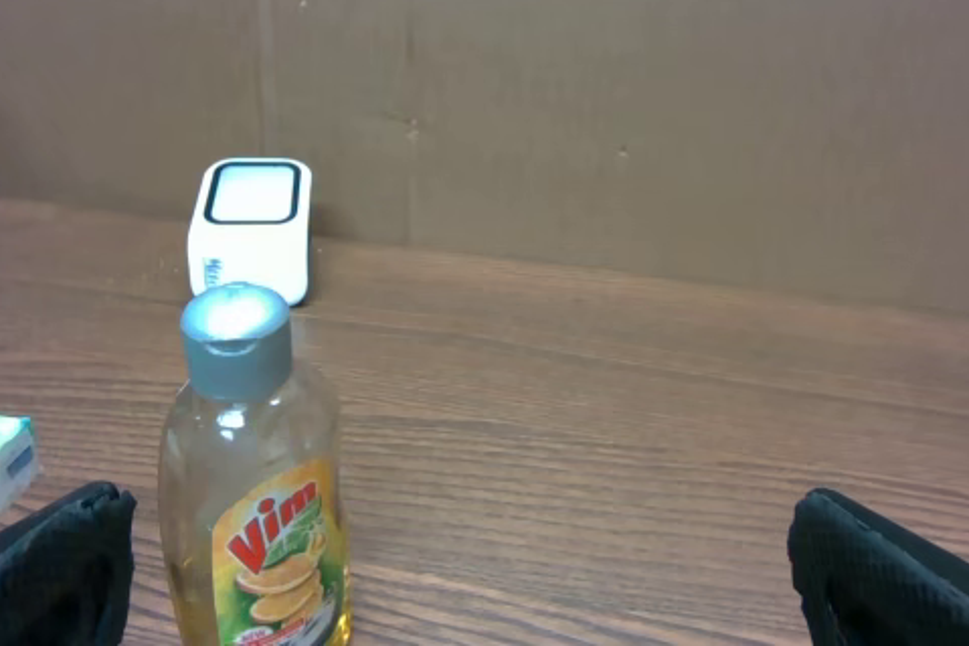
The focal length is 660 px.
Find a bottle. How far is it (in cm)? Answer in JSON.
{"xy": [251, 515], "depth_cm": 20.5}
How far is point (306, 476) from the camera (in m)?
0.213
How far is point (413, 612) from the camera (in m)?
0.288
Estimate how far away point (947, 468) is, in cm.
39.6
